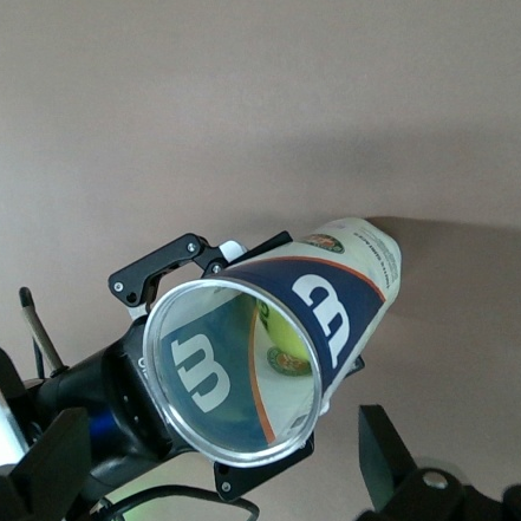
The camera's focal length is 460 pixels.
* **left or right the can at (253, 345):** Right.
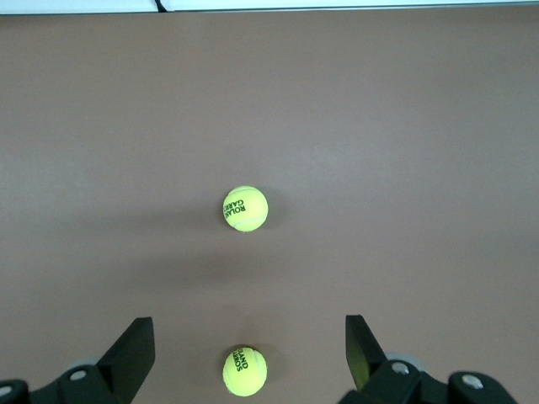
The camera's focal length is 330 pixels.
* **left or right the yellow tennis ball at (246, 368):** Left.
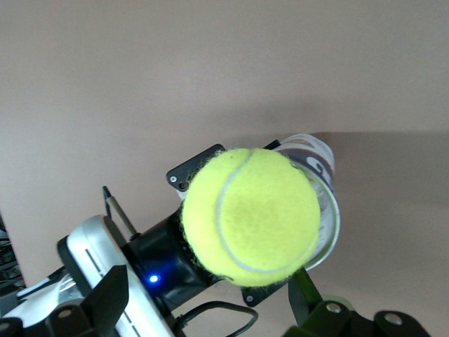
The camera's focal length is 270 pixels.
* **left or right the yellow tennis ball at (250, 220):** Right.
